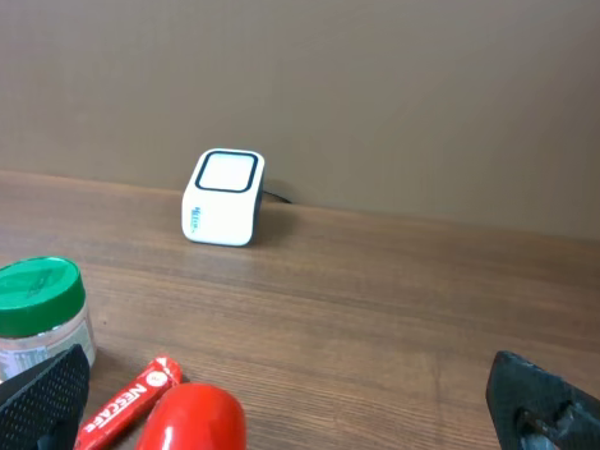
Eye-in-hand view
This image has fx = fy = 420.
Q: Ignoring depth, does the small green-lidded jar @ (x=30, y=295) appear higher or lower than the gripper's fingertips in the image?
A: The small green-lidded jar @ (x=30, y=295) is higher in the image.
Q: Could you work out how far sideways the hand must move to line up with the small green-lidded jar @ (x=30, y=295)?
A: 6.9 inches to the left or so.
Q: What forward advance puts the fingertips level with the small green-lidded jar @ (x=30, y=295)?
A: 6.1 inches forward.
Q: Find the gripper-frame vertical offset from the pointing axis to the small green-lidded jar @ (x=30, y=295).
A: The gripper should go 3.6 inches down.
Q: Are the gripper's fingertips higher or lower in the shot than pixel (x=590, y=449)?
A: In the shot, the gripper's fingertips appear higher than pixel (x=590, y=449).
